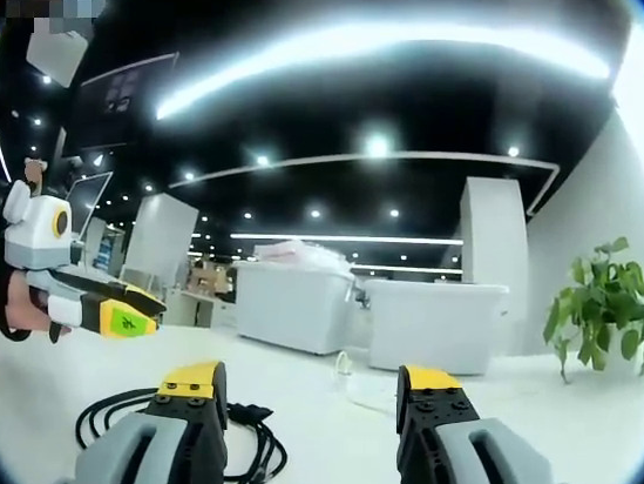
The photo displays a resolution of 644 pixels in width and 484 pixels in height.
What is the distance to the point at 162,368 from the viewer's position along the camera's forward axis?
0.310 metres

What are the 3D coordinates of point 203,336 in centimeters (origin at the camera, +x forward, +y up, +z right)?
(66.1, -28.8, -36.2)

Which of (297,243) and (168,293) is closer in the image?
(297,243)

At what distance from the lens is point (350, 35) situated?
4.334 ft

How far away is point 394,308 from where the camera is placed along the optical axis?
60.8 cm

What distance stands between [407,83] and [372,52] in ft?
1.586

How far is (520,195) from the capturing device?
7.644ft

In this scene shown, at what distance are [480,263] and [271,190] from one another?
143.27 inches

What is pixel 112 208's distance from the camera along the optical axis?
4.556 metres

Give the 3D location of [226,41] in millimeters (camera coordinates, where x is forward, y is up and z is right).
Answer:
(1603, 1847, -859)

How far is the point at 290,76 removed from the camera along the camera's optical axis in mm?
2142

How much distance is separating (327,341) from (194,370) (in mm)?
680

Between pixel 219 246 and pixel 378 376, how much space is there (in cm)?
567.3

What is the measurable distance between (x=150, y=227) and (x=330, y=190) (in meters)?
3.658

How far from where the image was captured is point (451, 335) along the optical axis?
1.774 feet

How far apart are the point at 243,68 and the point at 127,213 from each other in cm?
493.6

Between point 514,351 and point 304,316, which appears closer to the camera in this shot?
point 304,316

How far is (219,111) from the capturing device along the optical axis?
8.712ft

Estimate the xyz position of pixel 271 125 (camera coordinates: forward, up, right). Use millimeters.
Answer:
(2865, 1484, -633)

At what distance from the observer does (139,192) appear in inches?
176.53

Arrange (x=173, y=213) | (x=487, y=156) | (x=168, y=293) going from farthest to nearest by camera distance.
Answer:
(x=173, y=213), (x=168, y=293), (x=487, y=156)

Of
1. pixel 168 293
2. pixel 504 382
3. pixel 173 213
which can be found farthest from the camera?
pixel 173 213

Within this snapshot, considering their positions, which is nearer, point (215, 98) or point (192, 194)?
point (215, 98)
